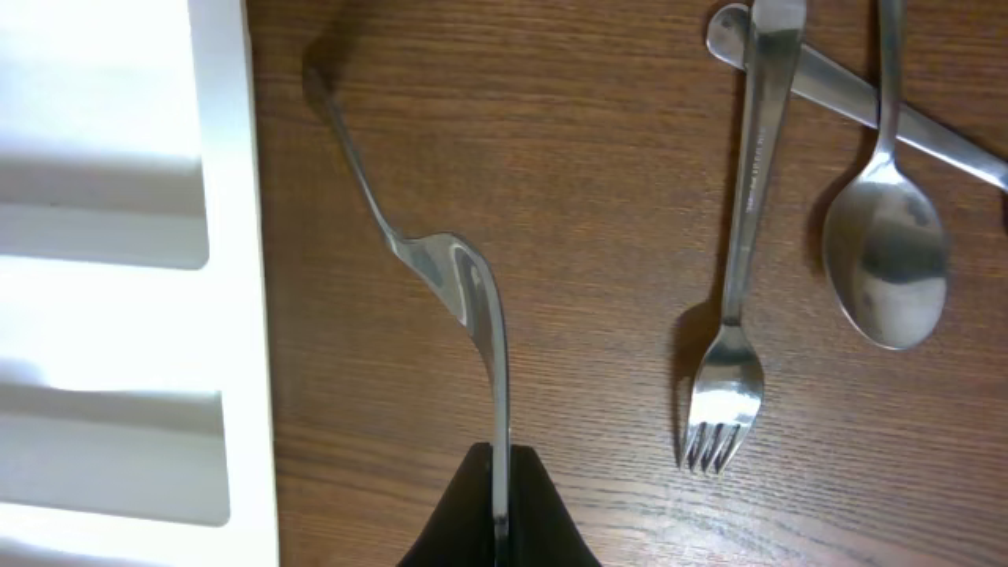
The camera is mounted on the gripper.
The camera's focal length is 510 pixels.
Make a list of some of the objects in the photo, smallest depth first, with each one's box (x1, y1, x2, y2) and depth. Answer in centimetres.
- silver knife: [707, 3, 1008, 192], 18.3 cm
- silver fork: [679, 0, 806, 472], 19.6 cm

